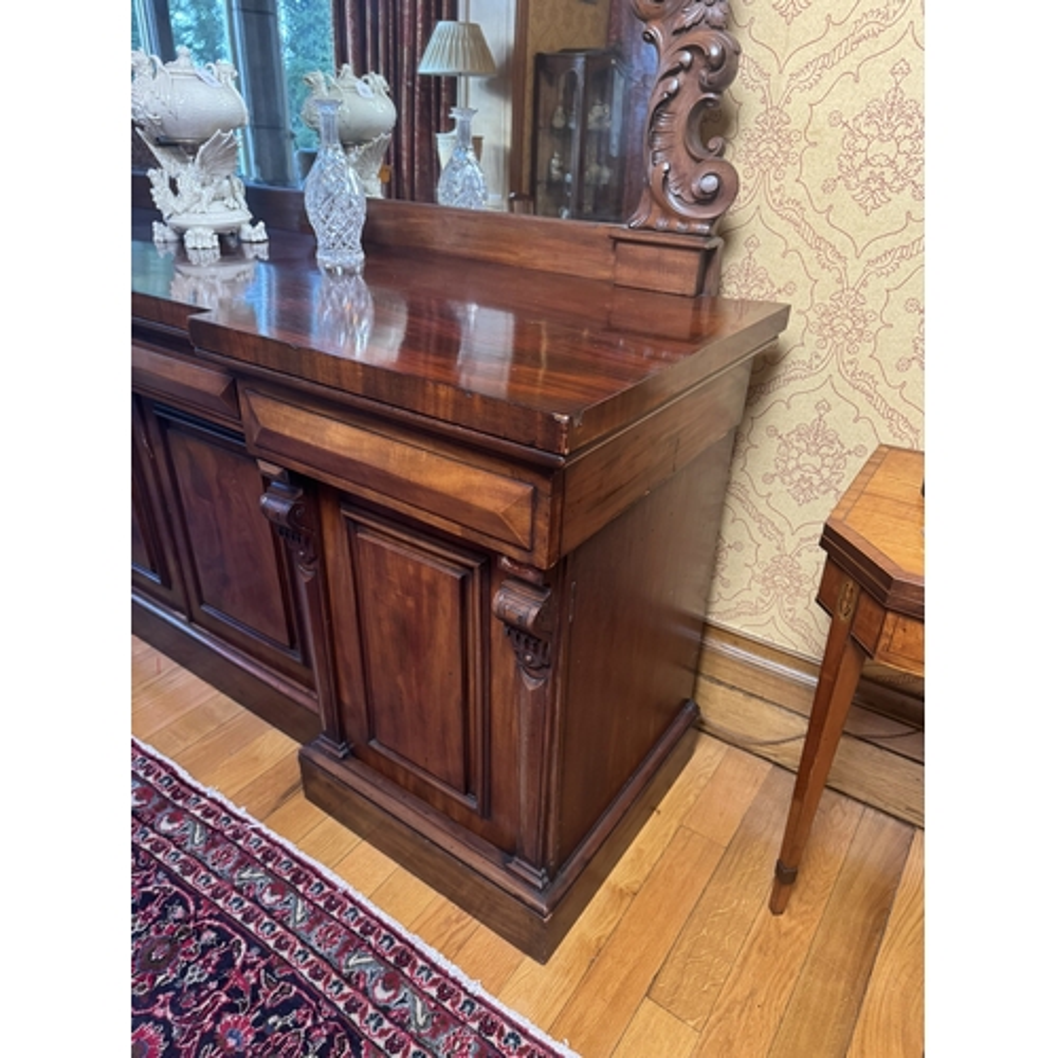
The carved scroll ornament at [527, 627] has a width of 0.07 metres.
The depth of the side table at [860, 618] is 1.55 metres.
To fit around the white ceramic urn at [185, 98], the fingers should spread 0.24 metres.
